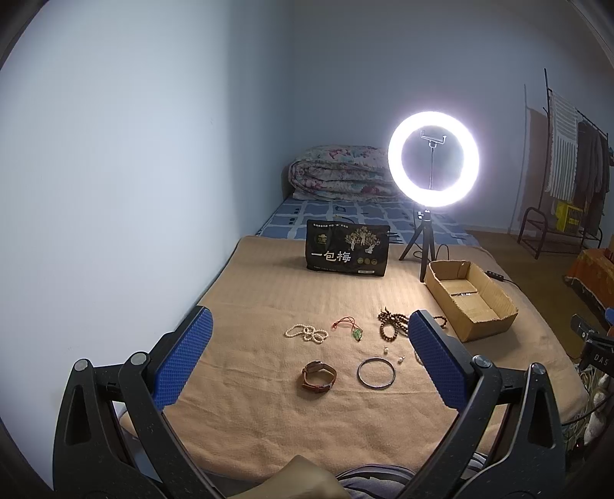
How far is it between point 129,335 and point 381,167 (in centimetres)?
135.7

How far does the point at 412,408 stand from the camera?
0.952 feet

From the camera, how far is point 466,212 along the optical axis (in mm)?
1776

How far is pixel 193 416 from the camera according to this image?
0.901 feet

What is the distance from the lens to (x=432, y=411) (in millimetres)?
275

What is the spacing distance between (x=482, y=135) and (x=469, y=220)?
2.585ft

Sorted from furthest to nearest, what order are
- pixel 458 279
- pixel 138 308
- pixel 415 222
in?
pixel 415 222 → pixel 458 279 → pixel 138 308

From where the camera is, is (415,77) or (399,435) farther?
(415,77)

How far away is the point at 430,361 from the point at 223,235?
0.705 meters

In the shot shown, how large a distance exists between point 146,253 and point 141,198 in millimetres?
107

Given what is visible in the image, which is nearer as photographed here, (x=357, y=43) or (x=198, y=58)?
(x=198, y=58)

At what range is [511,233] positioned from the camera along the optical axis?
5.745 ft

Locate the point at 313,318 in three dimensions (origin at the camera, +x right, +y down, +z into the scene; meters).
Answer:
(0.013, 0.168, 0.508)

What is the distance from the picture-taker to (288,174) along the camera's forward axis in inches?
52.79

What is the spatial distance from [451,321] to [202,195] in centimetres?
69.3

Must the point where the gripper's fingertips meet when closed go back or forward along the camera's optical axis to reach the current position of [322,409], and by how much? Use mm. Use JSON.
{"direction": "forward", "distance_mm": 178}

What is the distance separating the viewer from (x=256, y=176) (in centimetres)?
94.7

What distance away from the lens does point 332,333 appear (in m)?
0.464

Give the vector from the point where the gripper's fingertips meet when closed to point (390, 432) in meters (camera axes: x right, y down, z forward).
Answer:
(0.126, 0.255, 0.126)

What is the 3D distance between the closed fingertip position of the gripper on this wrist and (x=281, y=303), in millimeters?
442

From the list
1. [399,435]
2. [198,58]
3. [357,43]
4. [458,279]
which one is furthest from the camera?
[357,43]

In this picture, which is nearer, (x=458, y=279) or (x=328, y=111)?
(x=458, y=279)

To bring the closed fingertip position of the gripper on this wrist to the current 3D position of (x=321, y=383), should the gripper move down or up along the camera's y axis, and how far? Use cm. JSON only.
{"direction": "down", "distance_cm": 20.8}

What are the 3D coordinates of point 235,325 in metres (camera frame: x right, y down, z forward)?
(-0.157, 0.181, 0.477)

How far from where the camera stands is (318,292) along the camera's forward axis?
59.3cm

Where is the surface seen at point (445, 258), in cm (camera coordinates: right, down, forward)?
(48.8, 5.5, 74.0)

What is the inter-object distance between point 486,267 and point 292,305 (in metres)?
0.687
